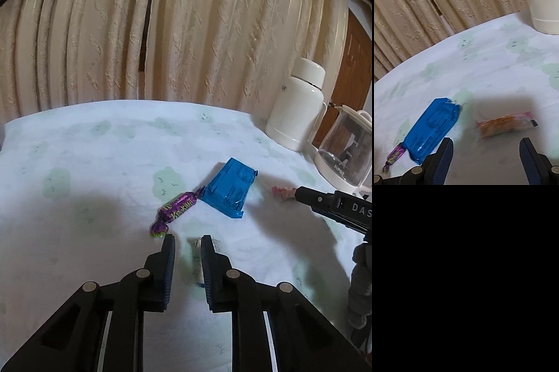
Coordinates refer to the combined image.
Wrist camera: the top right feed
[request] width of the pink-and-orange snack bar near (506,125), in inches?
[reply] 0.7
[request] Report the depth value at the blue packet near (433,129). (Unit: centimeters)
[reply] 17.8
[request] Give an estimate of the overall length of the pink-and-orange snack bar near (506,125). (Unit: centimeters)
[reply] 6.0
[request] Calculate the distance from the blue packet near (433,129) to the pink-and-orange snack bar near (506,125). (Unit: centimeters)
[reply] 9.2
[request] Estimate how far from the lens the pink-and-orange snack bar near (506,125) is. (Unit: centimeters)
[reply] 14.9
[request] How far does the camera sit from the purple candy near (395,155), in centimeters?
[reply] 19.2
